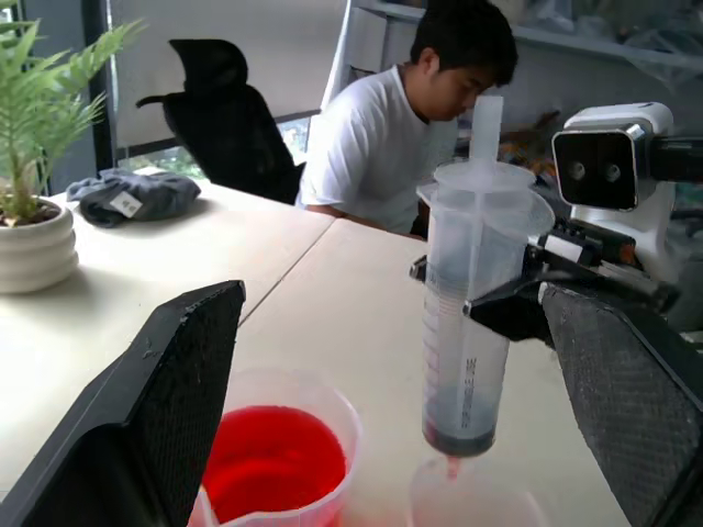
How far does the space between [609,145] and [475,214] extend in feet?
0.23

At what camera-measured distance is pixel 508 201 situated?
173 mm

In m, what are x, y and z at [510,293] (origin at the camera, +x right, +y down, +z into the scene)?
(0.066, 0.011, 0.178)

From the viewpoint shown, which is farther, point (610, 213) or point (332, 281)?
point (332, 281)

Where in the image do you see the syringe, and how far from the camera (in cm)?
[464,323], 19.6 cm

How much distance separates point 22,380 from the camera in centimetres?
34.2

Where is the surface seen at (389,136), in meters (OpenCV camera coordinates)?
(0.090, -0.298, 0.991)

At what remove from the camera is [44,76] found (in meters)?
0.36

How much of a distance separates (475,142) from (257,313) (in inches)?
13.65

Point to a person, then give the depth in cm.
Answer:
[394, 132], 99.7 cm

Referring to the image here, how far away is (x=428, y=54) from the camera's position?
3.011 ft

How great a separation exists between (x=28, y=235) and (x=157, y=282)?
0.13 meters

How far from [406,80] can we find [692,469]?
1041 millimetres

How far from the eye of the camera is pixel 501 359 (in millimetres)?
210

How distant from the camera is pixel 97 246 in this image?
1.754 feet

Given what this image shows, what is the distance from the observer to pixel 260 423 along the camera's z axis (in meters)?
0.26

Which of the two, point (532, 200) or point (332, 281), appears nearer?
point (532, 200)

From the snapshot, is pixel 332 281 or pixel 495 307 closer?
pixel 495 307

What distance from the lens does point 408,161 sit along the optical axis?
1.06 m
